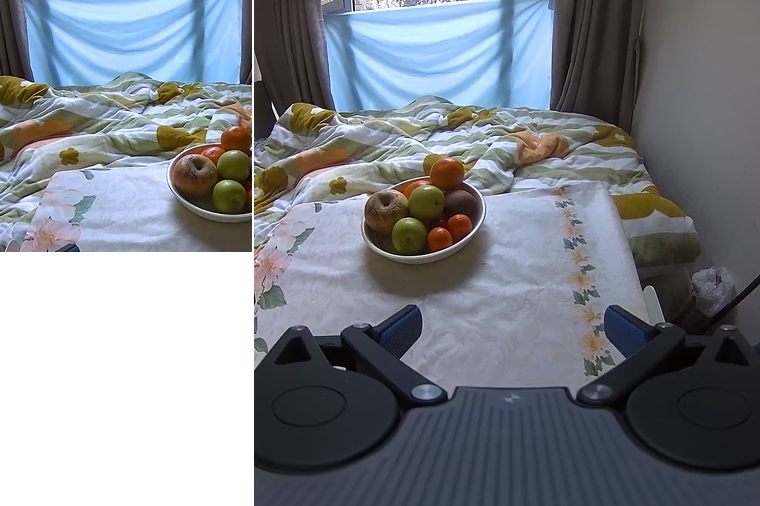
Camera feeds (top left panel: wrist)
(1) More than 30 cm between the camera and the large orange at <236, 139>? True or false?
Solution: true
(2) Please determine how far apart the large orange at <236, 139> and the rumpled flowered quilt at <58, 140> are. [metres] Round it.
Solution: 0.63 m
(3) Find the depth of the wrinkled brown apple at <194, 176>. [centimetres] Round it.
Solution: 38 cm
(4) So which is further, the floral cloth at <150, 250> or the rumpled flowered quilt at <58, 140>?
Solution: the rumpled flowered quilt
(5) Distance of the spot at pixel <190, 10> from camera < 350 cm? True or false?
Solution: true
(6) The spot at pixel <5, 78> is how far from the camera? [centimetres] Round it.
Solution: 119 cm
